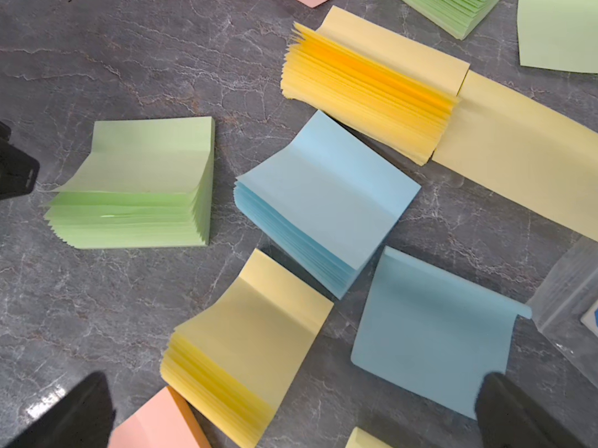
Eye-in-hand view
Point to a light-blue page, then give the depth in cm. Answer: (429, 348), 19.8 centimetres
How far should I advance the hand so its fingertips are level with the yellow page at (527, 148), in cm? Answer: 15.8
